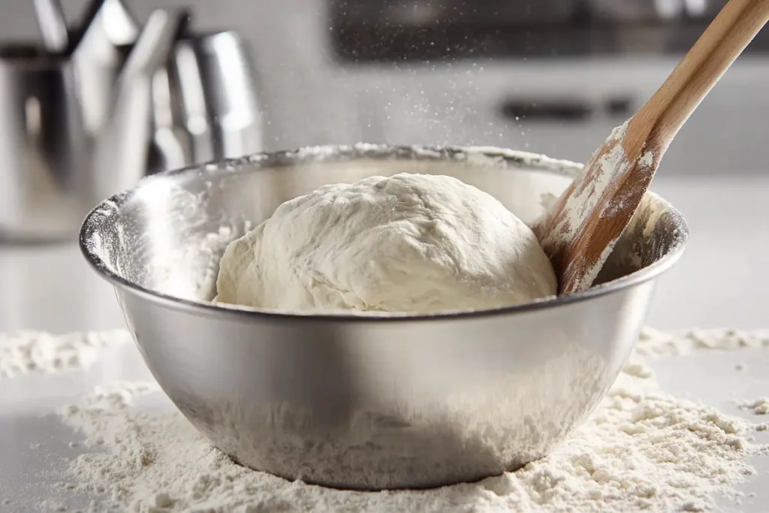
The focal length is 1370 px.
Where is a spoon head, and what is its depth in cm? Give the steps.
Pixel: (596, 211)
Edges: (559, 292), (628, 120)
Apparent size = sqrt((628 - 559)^2 + (292 - 120)^2) = 185 px
Physical size ≈ 8.1 cm
Depth = focal length * physical size / apparent size = 1370 * 8.1 / 185 = 60.0 cm
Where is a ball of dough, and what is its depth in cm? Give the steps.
Pixel: (388, 251)
Edges: (222, 258), (538, 247)
Apparent size = sqrt((538 - 222)^2 + (258 - 247)^2) = 316 px
Physical size ≈ 13.4 cm
Depth = focal length * physical size / apparent size = 1370 * 13.4 / 316 = 58.1 cm
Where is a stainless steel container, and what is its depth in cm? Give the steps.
Pixel: (366, 361)
Edges: (118, 297), (625, 357)
Apparent size = sqrt((625 - 118)^2 + (357 - 297)^2) = 511 px
Physical size ≈ 19.5 cm
Depth = focal length * physical size / apparent size = 1370 * 19.5 / 511 = 52.3 cm
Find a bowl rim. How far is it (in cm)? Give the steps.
Pixel: (369, 152)
Edges: (78, 235), (687, 226)
Apparent size = sqrt((687 - 78)^2 + (235 - 226)^2) = 609 px
Physical size ≈ 29.0 cm
Depth = focal length * physical size / apparent size = 1370 * 29.0 / 609 = 65.2 cm
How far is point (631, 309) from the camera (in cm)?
53.3
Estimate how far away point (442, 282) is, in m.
0.557
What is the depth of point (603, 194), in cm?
59.6
